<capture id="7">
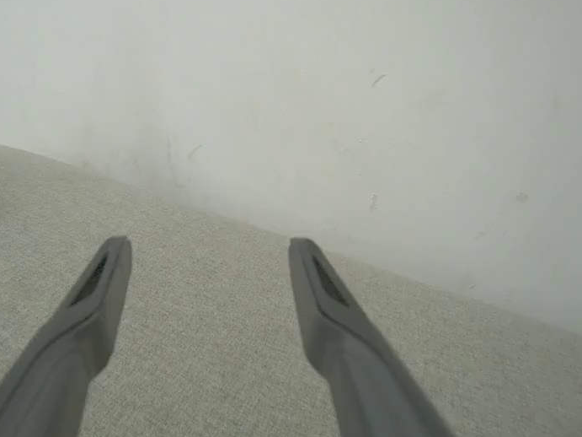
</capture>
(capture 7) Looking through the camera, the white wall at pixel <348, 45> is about 40.7 centimeters away.
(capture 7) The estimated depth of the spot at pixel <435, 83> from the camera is 40.1 centimeters.
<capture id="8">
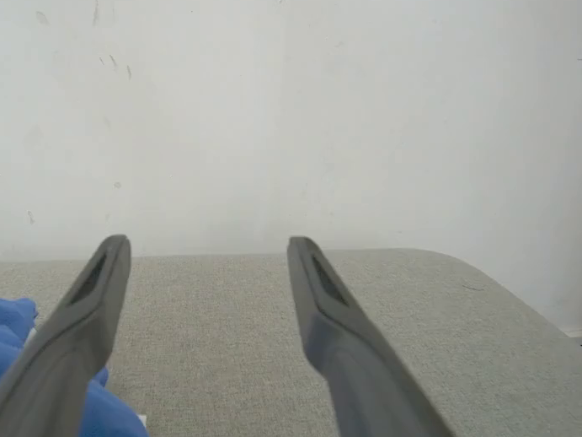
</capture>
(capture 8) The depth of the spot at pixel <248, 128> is 55.8 centimeters.
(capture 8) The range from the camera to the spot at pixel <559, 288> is 84.5 centimeters.
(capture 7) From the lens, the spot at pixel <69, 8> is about 48.2 centimeters away.
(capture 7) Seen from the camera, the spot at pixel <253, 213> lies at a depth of 53.4 centimeters.
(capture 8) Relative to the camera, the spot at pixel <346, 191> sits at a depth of 64.1 centimeters.
